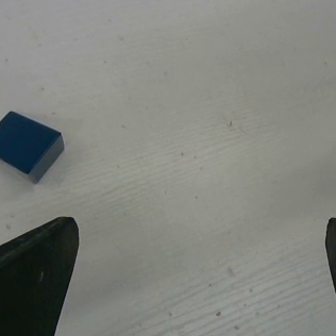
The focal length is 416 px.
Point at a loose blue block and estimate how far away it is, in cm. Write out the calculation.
Location: (22, 145)
Endpoints: (9, 165), (37, 123)
Apparent size = sqrt((37 - 9)^2 + (165 - 123)^2) = 50 px
Real size: about 3.0 cm
Depth = focal length * real size / apparent size = 416 * 3.0 / 50 = 25.0 cm
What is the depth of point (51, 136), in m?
0.23
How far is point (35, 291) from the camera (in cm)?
11.7
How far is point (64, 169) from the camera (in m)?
0.27
